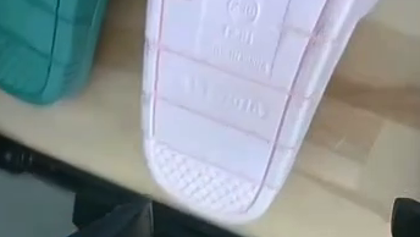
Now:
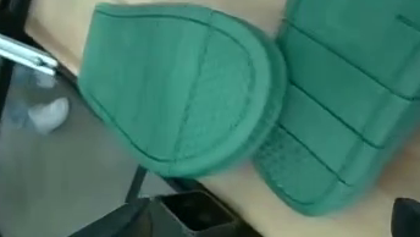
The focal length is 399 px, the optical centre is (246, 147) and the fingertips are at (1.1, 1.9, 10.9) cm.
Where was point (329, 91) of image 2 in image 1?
out of view
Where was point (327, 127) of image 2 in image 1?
[23, 11]
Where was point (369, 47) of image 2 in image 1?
out of view
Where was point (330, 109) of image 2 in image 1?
out of view
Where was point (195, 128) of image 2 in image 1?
out of view
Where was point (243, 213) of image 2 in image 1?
out of view
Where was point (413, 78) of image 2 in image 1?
out of view
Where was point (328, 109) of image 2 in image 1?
out of view
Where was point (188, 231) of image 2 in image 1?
out of view
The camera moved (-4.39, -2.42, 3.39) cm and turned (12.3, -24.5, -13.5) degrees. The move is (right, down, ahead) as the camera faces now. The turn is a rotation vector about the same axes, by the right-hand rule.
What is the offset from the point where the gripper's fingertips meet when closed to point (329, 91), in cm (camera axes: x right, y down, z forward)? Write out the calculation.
Match in image 1: out of view, so can't triangulate
Estimated depth ≈ 19.1 cm
Right of the camera = (x - centre x) × depth / focal length = (329 - 246) × 19.1 / 399 = 4.0 cm
Down from the camera = (y - centre y) × depth / focal length = (91 - 147) × 19.1 / 399 = -2.7 cm
From the fingertips = (right, down, depth) - fingertips = (4.0, -2.7, 19.1) - (1.1, 1.9, 10.9) = (2.9, -4.6, 8.2) cm
Would the fingertips close on that exact spot? no
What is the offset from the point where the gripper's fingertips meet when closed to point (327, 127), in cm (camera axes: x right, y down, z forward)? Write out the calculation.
Match in image 1: (23, 11)
Lens distortion: small
With the camera's turn undone = (23, 11) rotated by (-12.3, 24.5, 13.5) degrees = (240, 89)
Shift in x = 240 - 327 = -87 px
Pixels from centre = 240 - 246 = -6 px
Depth = (focal length × move right - pixels from centre × move ahead) / shift = (399 × (-4.39) - (-6) × 3.39) / (-87) = (-1751.61 - (-20.34)) / (-87) = -1731.27 / (-87) = 19.9 cm
Right of the camera = (x - centre x) × depth / focal length = (327 - 246) × 19.9 / 399 = 4.0 cm
Down from the camera = (y - centre y) × depth / focal length = (127 - 147) × 19.9 / 399 = -1.0 cm
From the fingertips = (right, down, depth) - fingertips = (4.0, -1.0, 19.9) - (1.1, 1.9, 10.9) = (2.9, -2.9, 9.0) cm
Would the fingertips close on that exact spot? no
